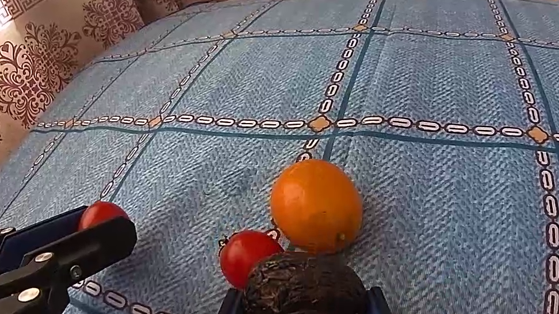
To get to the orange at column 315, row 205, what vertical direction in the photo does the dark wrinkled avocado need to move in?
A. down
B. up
B
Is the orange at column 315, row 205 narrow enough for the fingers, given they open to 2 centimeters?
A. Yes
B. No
B
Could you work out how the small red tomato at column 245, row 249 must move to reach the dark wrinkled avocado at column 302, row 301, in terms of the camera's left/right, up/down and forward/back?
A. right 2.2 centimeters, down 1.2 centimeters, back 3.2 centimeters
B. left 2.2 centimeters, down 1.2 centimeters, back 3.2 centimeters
A
